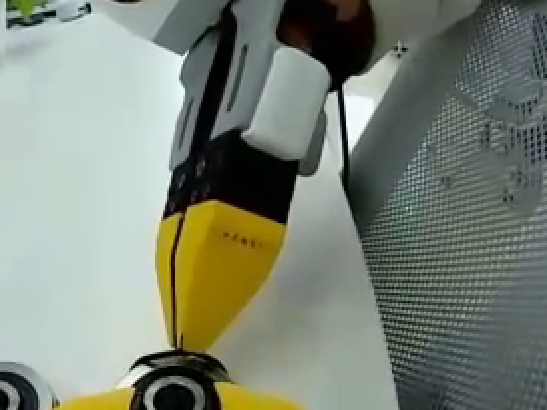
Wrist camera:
Prompt: Which one is less deep in the scene, the point at 130,237 or the spot at pixel 174,407?
Response: the spot at pixel 174,407

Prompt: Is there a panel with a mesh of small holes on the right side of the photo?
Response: Yes, a grey mesh panel is on the right side.

Prompt: From where the camera is, is the point at 209,409 the more distant one compared to the point at 380,279?
Response: no

Prompt: How much distance separates the camera from the point at 265,122 in inches?
Response: approximately 4.7 in

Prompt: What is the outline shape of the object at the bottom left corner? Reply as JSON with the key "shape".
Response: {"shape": "round"}

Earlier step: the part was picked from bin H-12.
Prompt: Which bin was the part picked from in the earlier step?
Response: The part was picked from bin H-12.

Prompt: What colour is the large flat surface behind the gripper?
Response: White

